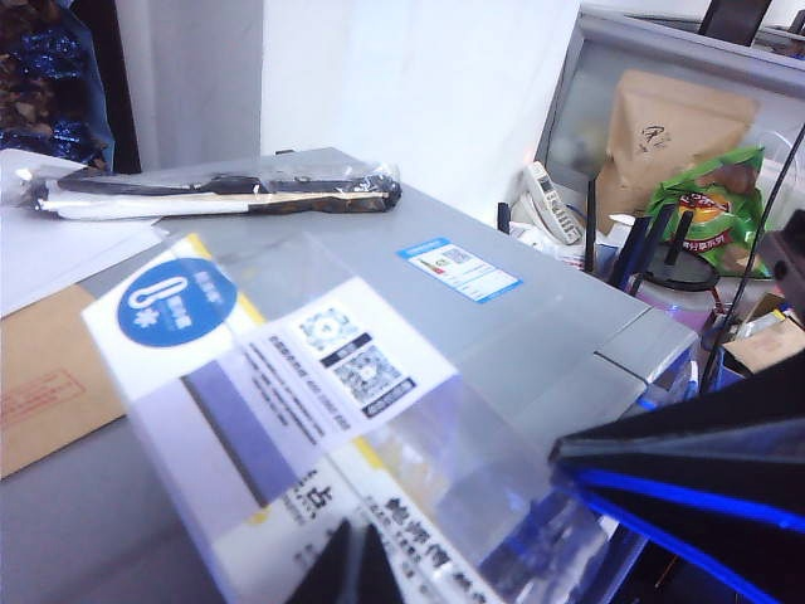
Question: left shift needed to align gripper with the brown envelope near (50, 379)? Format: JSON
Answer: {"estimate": true}

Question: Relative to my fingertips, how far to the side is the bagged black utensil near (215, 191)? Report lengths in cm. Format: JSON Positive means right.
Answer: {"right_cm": -11.0}

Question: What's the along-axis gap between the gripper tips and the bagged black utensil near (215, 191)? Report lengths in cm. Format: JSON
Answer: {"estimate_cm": 26.2}

